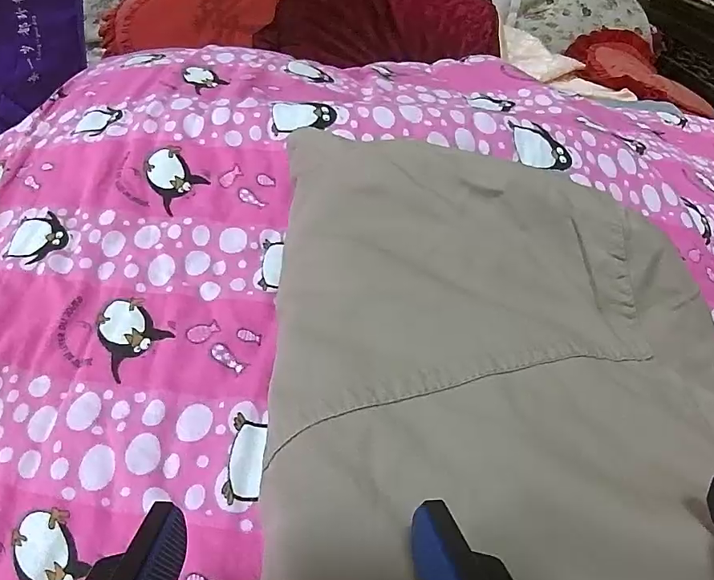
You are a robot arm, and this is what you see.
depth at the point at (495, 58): 21.9in.
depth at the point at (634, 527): 4.9in.
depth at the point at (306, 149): 12.1in.
